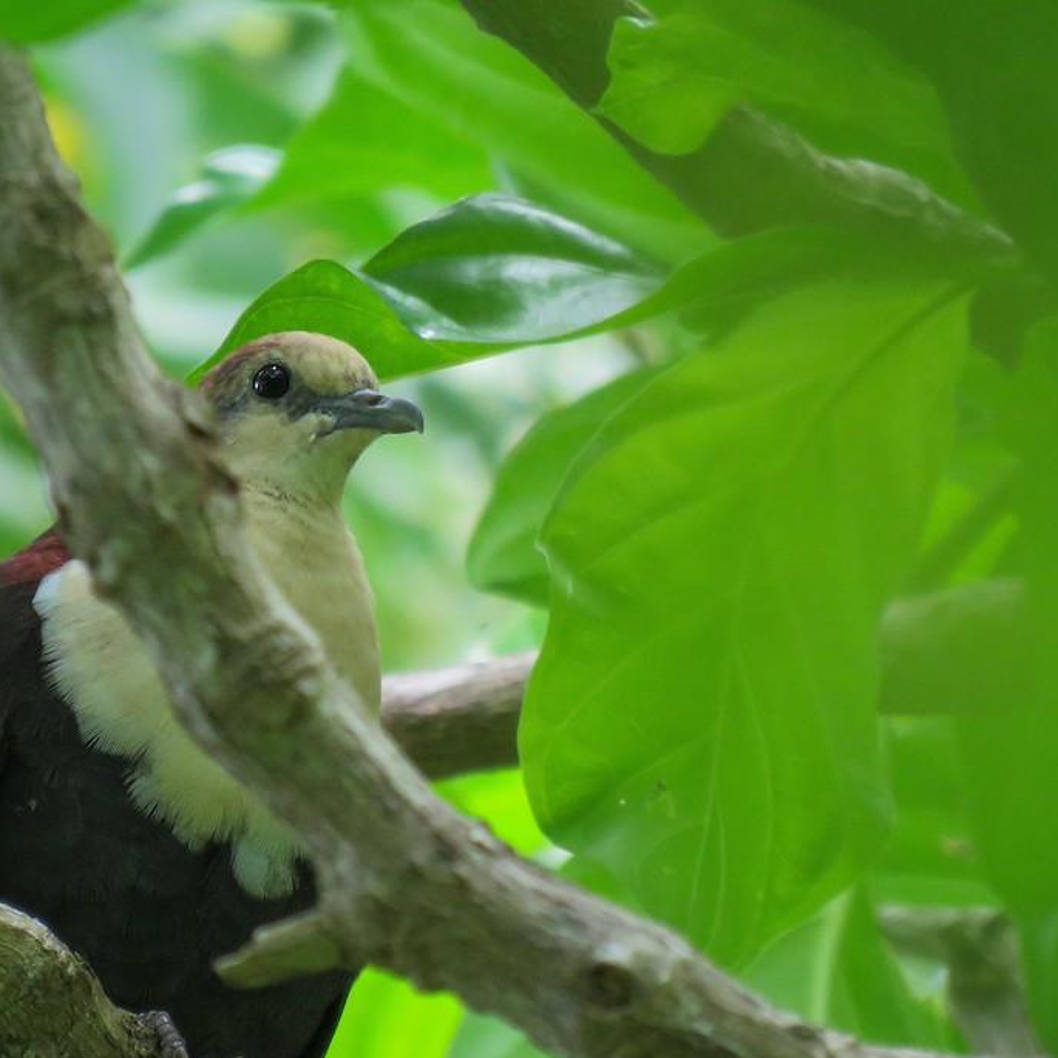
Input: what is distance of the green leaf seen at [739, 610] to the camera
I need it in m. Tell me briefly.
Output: From the viewpoint of this photo, the green leaf seen at [739, 610] is 0.528 m away.
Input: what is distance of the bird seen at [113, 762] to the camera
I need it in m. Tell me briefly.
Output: From the viewpoint of this photo, the bird seen at [113, 762] is 0.672 m away.
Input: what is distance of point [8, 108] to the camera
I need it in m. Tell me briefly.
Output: From the viewpoint of this photo, point [8, 108] is 0.428 m away.
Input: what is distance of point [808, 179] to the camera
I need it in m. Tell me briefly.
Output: From the viewpoint of this photo, point [808, 179] is 0.508 m away.
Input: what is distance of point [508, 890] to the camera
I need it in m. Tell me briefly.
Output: From the viewpoint of this photo, point [508, 890] is 0.423 m away.
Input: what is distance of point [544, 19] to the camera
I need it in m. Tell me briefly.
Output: From the viewpoint of this photo, point [544, 19] is 0.495 m away.
